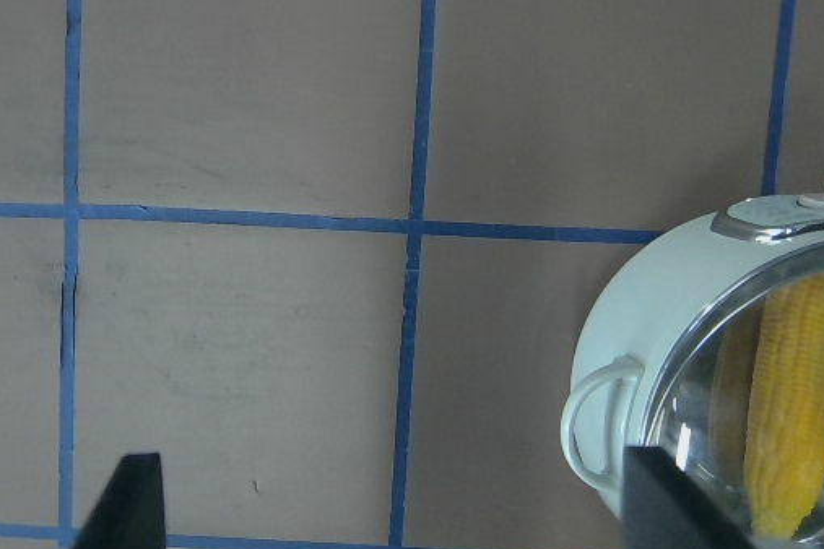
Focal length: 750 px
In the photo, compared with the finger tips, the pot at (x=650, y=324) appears higher.
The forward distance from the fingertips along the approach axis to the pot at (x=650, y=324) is 25.6 centimetres.
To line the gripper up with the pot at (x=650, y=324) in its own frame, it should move 16.7 centimetres to the right and 4.0 centimetres down.
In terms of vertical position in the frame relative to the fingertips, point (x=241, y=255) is further up.
